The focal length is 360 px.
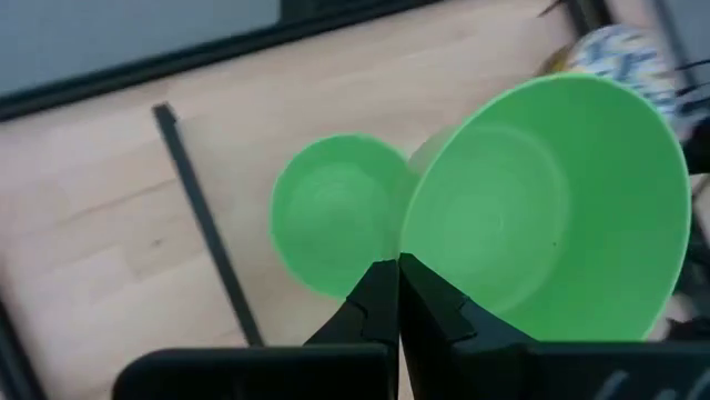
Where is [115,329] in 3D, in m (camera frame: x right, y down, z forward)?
(-0.229, 0.118, 0.335)

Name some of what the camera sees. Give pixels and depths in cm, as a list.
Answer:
- held bowl [555,211]: 14.9 cm

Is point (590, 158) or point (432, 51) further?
point (432, 51)

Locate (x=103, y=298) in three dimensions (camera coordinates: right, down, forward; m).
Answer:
(-0.242, 0.090, 0.339)

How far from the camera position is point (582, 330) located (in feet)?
0.45

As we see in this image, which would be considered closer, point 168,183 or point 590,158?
point 590,158

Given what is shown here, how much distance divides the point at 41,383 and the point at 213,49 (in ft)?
1.15

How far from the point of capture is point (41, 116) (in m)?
0.34

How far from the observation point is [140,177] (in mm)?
361

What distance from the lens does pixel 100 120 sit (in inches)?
14.00

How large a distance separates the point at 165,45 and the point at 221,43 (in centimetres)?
5.7

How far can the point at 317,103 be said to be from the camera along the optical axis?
1.254 feet

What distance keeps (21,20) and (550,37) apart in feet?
1.95

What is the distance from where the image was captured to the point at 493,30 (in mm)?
439

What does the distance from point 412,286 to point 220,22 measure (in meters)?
0.41

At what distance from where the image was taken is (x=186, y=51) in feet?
1.23

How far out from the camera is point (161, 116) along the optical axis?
1.160 ft
